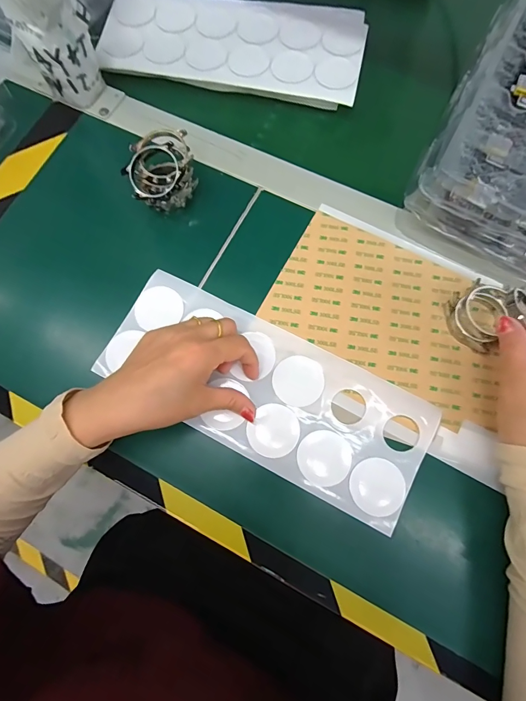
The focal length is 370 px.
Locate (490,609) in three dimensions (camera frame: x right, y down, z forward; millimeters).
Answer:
(164, 188, 264)

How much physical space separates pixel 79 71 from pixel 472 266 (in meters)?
0.433

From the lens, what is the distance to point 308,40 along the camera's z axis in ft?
1.335

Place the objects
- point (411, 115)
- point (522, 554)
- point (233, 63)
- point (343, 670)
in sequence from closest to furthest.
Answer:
point (522, 554) → point (343, 670) → point (233, 63) → point (411, 115)

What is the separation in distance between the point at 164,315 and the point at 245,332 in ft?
0.250

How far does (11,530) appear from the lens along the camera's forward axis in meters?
0.262

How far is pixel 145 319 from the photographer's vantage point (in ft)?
1.075

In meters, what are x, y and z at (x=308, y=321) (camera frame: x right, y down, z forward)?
(0.040, -0.026, 0.328)

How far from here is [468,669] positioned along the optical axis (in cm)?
26.1

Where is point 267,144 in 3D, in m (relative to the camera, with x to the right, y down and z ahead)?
(0.005, -0.225, 0.409)

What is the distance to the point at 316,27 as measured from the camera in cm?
41.5

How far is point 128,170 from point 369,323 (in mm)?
257

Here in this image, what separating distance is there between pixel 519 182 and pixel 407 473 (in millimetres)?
268

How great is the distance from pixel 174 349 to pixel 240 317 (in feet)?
0.271

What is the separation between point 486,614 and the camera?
0.264m

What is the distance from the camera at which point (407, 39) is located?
525mm

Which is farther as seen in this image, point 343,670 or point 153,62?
point 153,62

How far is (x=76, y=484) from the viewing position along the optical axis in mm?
983

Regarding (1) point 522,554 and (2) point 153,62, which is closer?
(1) point 522,554

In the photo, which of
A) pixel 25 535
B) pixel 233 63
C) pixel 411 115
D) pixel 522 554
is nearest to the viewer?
pixel 522 554

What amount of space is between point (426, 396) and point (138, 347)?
238 millimetres

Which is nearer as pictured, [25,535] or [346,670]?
[346,670]

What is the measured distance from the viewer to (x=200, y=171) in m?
0.363
